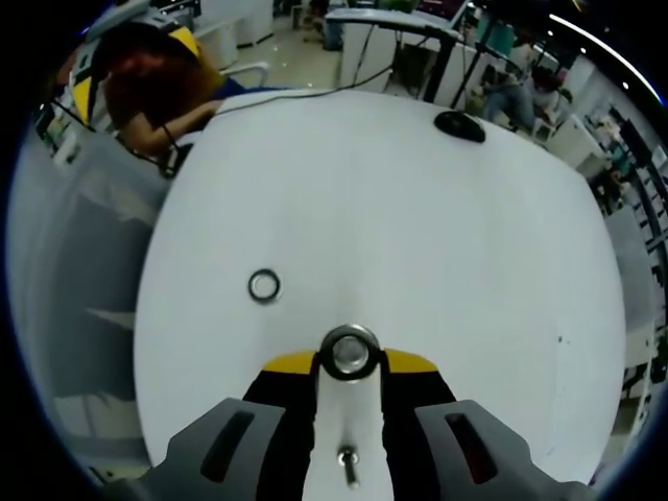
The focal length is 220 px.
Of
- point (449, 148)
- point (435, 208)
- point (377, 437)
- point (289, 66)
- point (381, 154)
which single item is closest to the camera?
point (377, 437)

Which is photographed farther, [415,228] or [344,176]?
[344,176]

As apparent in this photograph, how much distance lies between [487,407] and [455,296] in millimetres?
143

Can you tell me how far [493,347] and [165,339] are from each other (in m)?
0.36

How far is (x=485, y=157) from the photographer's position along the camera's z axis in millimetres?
311

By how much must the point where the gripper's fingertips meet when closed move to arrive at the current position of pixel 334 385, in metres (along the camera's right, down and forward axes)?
(-0.010, 0.056, 0.048)

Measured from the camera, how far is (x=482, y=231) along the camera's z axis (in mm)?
246

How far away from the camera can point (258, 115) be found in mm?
311

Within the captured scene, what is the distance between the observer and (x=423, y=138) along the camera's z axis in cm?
30.8

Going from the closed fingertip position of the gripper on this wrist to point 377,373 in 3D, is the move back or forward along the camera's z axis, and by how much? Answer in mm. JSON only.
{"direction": "forward", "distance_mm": 54}

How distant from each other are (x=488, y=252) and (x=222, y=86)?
0.90 meters

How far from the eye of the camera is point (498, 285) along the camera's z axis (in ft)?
0.72

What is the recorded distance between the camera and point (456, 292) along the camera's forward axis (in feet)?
0.70

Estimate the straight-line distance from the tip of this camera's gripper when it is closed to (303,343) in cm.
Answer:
7.5

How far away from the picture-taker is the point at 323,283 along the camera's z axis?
210mm

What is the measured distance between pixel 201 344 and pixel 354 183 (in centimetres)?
24.9

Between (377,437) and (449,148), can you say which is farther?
(449,148)

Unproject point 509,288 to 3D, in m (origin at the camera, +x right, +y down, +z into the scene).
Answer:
(0.212, 0.043, 0.218)

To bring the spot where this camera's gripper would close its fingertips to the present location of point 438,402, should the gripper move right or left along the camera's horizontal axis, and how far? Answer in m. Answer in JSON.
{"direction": "right", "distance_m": 0.029}

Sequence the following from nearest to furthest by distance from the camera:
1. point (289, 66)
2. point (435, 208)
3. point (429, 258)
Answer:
point (429, 258) < point (435, 208) < point (289, 66)

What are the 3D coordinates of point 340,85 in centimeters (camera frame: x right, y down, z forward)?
(-0.9, -155.8, 161.2)

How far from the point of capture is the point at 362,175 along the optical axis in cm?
26.4

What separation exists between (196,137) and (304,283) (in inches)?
23.09

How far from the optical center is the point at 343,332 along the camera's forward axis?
130mm

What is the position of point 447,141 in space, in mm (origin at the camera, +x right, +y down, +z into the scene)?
(180, -192, 313)

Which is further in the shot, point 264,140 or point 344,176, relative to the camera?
point 264,140

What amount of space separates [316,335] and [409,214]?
16.6 centimetres
